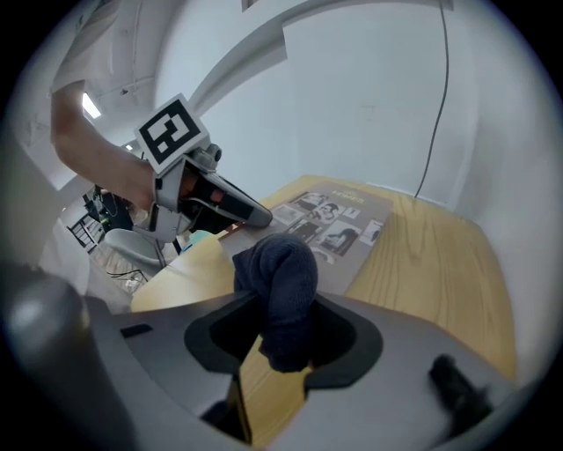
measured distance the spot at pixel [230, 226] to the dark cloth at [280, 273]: 6 inches
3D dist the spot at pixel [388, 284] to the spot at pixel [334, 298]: 5 inches
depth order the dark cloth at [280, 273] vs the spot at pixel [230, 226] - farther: The spot at pixel [230, 226]
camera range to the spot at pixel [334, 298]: 3 inches
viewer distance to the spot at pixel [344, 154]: 19 inches
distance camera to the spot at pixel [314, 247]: 6 inches
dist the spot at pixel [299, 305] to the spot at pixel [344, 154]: 23 inches
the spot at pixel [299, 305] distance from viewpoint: 3 inches
